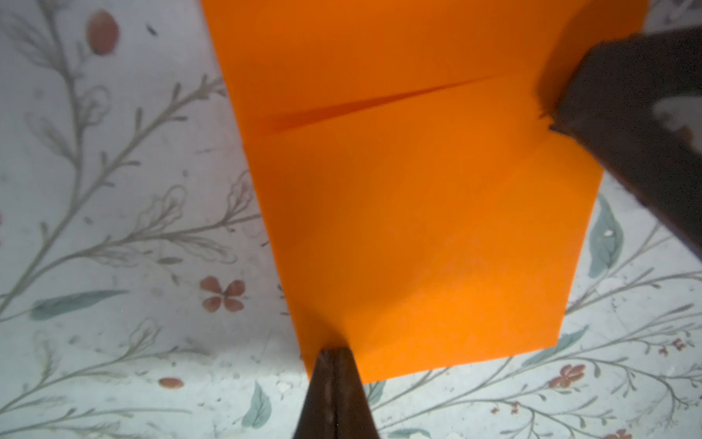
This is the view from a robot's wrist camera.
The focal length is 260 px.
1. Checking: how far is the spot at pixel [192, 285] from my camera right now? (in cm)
7.6 centimetres
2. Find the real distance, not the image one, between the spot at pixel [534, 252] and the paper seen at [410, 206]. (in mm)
47 millimetres
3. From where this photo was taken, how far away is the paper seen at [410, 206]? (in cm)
7.6 centimetres
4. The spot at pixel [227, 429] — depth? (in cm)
10.5 centimetres
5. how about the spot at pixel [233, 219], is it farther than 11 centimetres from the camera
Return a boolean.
false
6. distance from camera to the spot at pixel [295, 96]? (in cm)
6.0 centimetres
